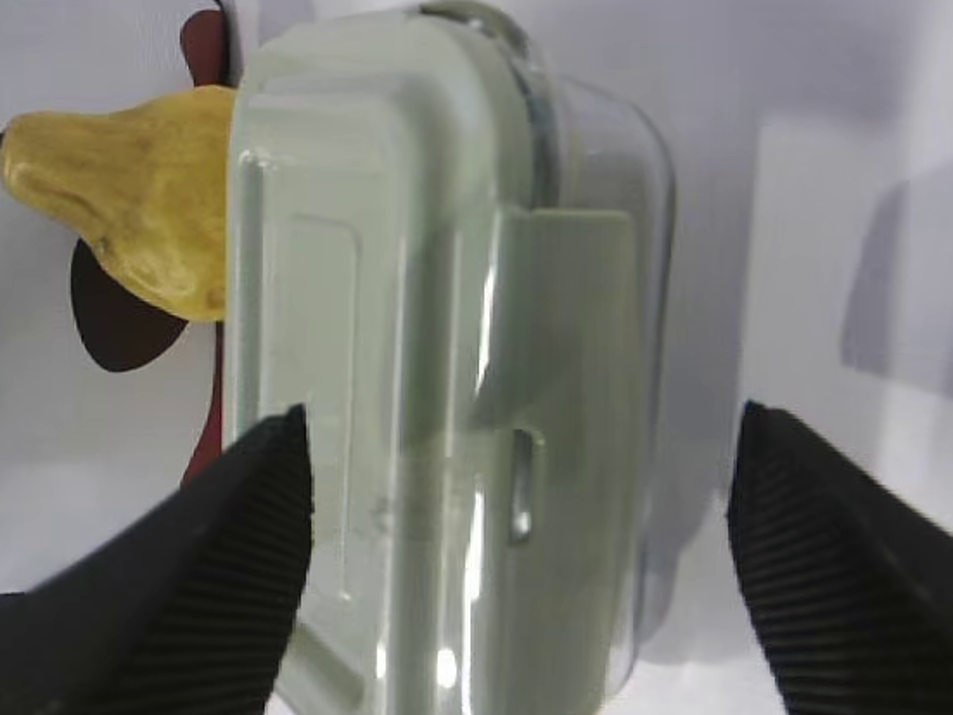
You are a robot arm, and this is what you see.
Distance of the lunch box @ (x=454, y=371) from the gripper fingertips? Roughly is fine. 2cm.
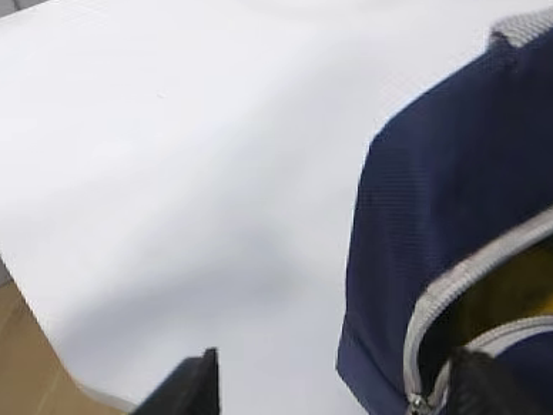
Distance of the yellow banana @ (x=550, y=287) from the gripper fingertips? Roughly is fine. 20cm.
